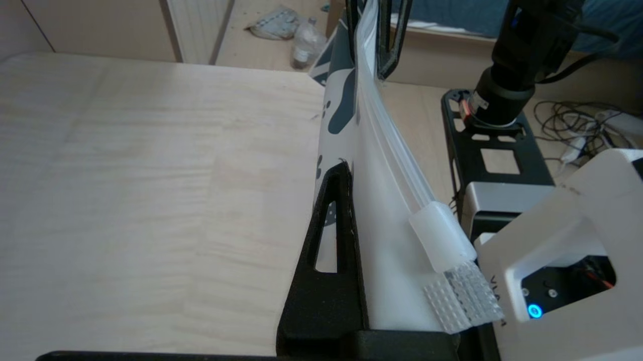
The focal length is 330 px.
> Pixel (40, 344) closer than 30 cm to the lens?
yes
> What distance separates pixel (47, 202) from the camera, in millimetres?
251 mm
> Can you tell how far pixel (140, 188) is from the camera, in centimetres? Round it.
27 cm
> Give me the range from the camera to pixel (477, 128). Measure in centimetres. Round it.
56 cm
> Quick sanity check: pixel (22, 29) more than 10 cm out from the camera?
yes
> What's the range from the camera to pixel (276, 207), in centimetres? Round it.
27 cm
